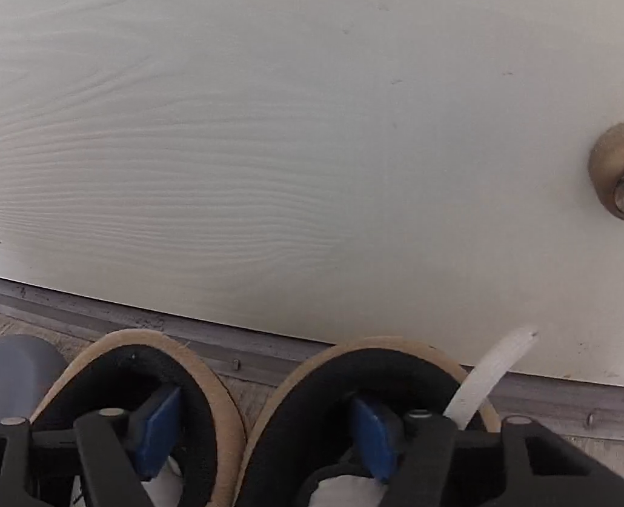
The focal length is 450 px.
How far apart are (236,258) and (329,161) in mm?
70

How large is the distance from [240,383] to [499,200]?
0.577 feet

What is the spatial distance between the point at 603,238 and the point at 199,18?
0.477ft

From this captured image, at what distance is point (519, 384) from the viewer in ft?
0.693

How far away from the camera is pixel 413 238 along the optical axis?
6.22 inches

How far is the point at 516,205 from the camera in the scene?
0.135 m

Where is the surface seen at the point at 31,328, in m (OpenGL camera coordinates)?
(-0.210, -0.054, -0.290)

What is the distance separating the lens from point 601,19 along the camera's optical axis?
0.085 metres

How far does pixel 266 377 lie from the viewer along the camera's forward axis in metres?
0.246

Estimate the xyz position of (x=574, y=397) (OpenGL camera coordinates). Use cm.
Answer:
(14.0, -7.2, -20.1)

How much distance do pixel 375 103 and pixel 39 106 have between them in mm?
132

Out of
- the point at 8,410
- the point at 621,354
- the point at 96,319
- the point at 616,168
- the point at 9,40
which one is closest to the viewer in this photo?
the point at 616,168

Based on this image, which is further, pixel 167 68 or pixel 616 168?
pixel 167 68

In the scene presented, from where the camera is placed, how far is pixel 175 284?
8.78 inches

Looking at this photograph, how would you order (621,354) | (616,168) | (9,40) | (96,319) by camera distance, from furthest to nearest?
(96,319), (621,354), (9,40), (616,168)

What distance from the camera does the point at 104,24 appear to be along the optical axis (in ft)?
0.401

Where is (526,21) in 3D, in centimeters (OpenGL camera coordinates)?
(5.4, 5.8, -9.4)

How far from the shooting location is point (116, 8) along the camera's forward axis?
4.62 inches

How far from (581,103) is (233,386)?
221mm

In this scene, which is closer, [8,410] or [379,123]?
[379,123]

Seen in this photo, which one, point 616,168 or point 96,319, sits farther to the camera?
point 96,319

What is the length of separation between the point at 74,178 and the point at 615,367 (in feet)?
0.870

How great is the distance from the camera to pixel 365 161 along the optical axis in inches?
5.52
